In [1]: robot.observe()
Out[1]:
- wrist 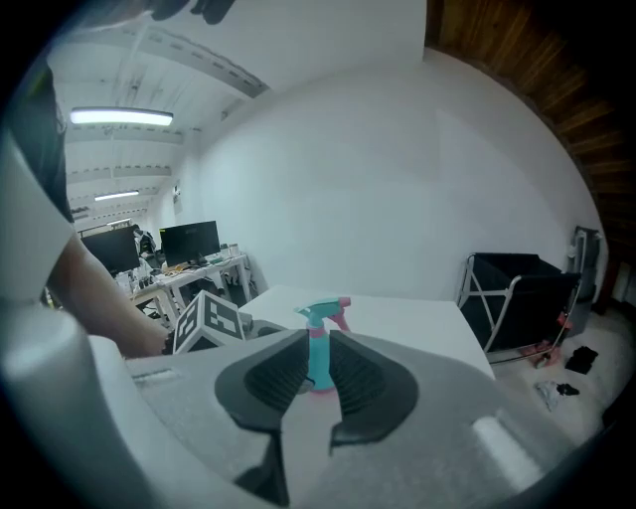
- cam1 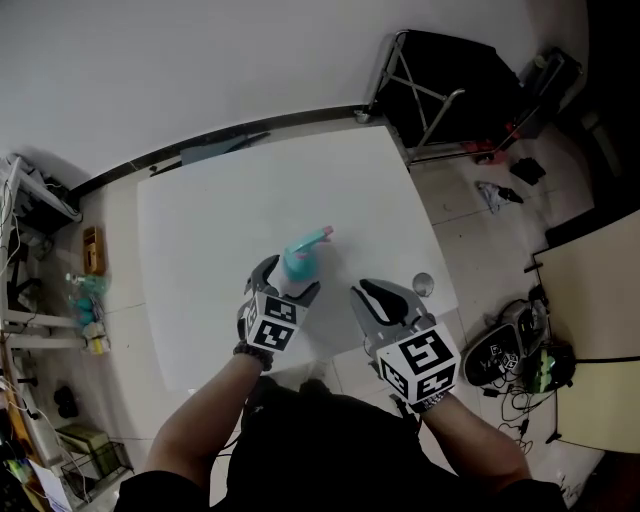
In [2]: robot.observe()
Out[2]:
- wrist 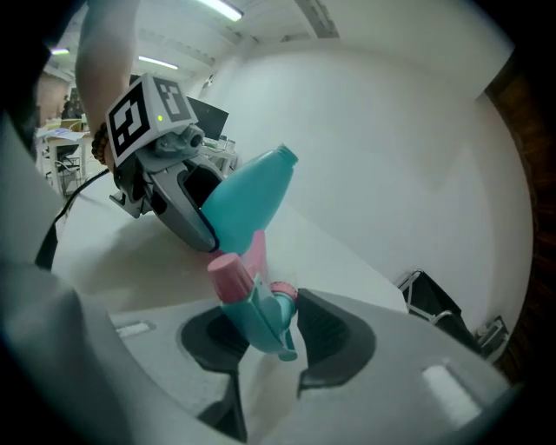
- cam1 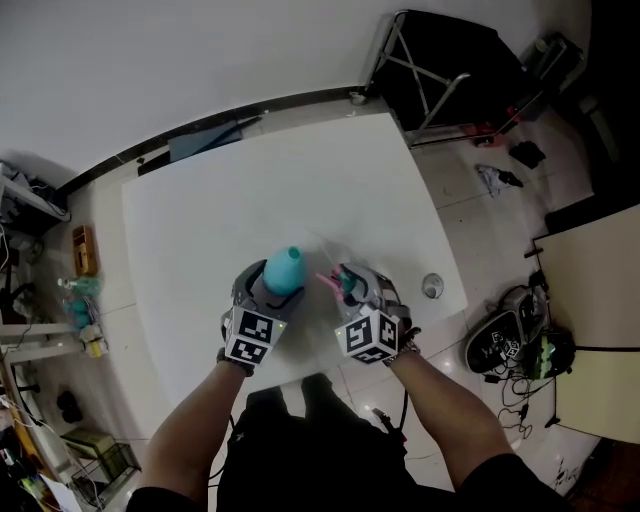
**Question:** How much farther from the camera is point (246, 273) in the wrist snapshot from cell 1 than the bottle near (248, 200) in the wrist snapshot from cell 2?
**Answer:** 1.57 m

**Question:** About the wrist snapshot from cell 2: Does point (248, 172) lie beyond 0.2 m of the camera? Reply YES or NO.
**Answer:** NO

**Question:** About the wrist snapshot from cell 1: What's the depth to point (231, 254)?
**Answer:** roughly 1.50 m

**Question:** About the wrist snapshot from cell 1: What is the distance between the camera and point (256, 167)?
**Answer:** roughly 1.38 m

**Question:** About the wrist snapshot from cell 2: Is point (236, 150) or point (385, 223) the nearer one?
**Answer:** point (385, 223)

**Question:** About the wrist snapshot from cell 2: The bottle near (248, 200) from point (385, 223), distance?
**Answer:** roughly 1.12 m

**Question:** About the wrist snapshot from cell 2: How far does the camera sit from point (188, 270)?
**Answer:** roughly 0.13 m

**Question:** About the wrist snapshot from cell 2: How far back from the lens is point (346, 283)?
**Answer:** roughly 0.26 m

